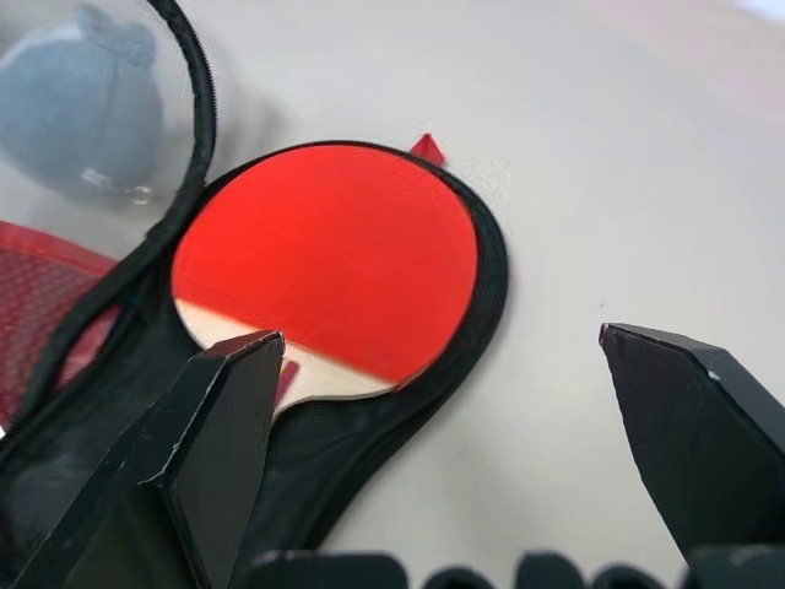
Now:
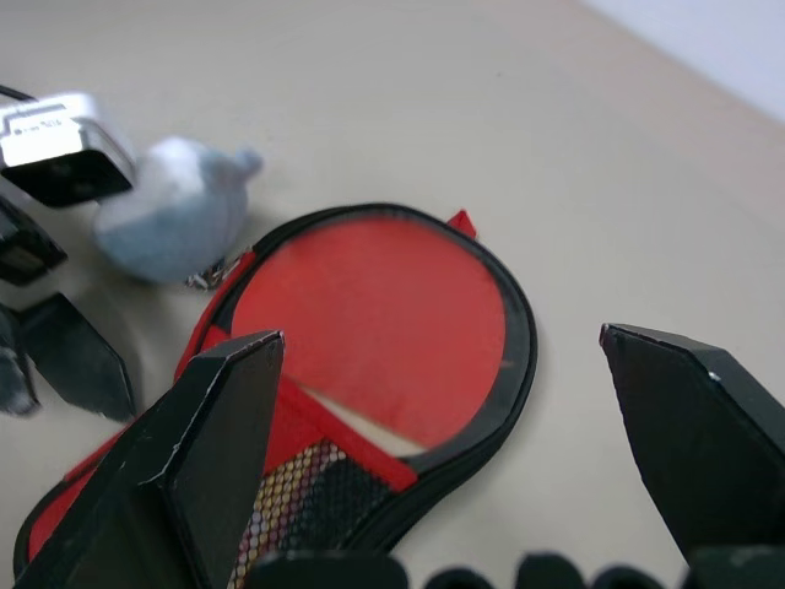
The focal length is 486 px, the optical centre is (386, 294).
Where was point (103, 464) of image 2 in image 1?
on the gripper
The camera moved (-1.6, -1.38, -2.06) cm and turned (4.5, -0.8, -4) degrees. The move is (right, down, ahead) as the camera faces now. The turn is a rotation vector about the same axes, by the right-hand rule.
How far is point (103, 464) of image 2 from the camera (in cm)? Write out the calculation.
In image 1: it moves with the camera, so can't triangulate
Depth by eye ≈ 6.0 cm
